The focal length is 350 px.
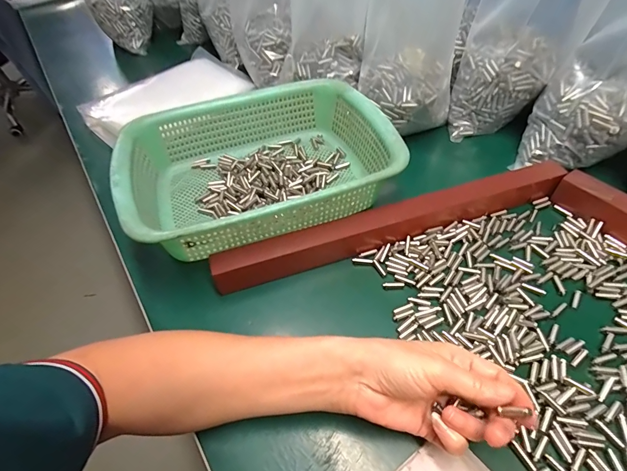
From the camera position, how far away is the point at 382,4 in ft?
1.354

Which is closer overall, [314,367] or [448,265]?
[314,367]

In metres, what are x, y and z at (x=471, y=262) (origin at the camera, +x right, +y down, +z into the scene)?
(0.164, 0.028, 0.364)

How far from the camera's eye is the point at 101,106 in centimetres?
53.8

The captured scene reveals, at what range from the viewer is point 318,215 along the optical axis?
0.374 m

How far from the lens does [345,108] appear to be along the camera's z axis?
46.0 centimetres

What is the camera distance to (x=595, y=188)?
14.71 inches

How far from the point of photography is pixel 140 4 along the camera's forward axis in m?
0.683

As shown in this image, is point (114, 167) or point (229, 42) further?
point (229, 42)

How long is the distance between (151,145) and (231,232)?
0.643ft

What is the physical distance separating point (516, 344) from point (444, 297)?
70 mm

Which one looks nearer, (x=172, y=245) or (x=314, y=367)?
(x=314, y=367)

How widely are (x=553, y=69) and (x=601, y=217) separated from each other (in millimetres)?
193

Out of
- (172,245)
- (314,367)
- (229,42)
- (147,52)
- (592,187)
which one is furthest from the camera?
(147,52)

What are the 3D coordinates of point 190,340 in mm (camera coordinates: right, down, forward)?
(-94, 80, 268)

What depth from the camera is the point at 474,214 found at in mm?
398

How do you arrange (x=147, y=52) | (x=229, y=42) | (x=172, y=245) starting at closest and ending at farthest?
(x=172, y=245) < (x=229, y=42) < (x=147, y=52)

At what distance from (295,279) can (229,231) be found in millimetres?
83

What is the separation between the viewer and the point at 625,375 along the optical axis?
281mm

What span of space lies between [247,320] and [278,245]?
80 millimetres

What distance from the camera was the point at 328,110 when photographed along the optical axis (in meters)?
0.485

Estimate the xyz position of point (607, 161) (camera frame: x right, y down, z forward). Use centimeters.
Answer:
(35.9, -9.0, 42.8)

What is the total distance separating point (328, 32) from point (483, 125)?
25.5 cm
